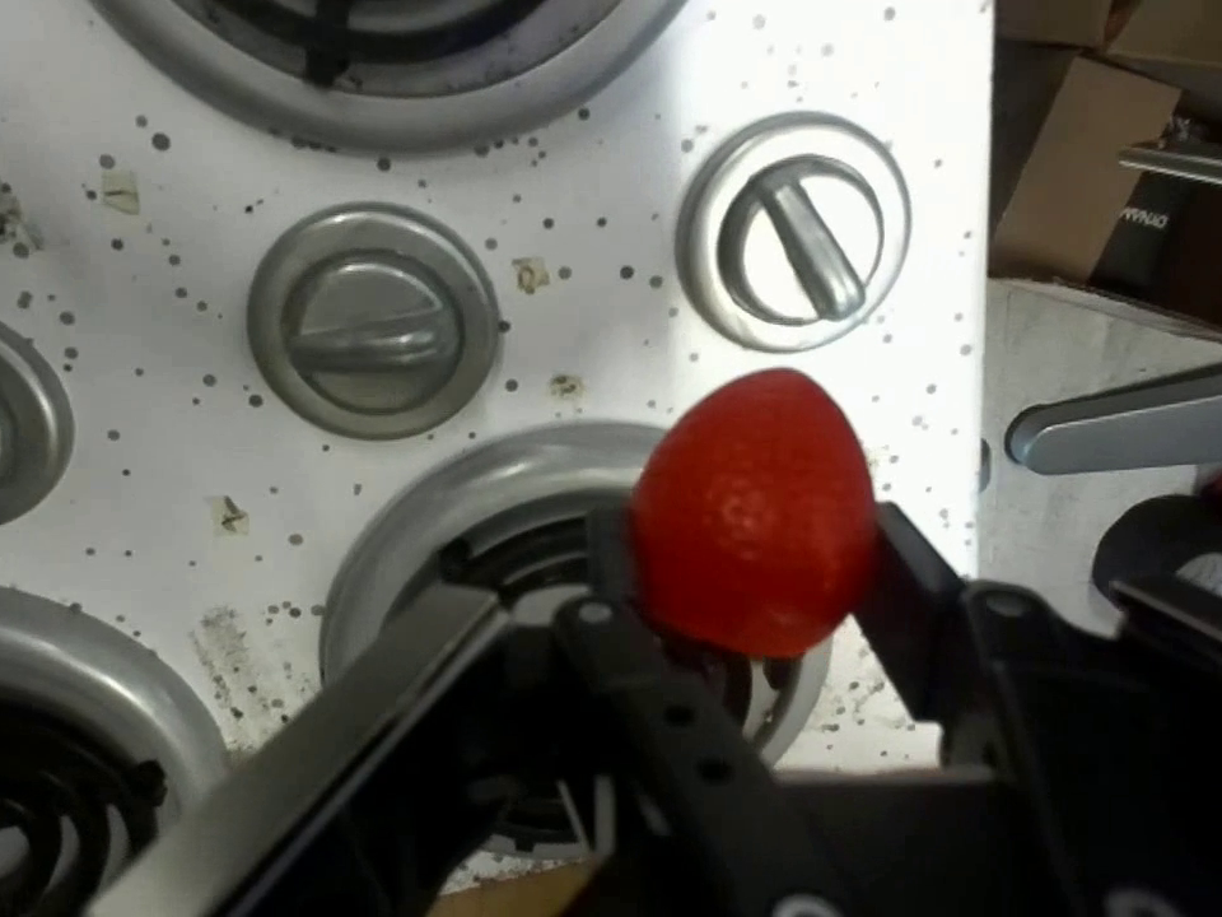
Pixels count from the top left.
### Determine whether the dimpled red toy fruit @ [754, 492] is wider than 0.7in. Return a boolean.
true

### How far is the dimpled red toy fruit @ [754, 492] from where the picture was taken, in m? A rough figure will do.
~0.15m

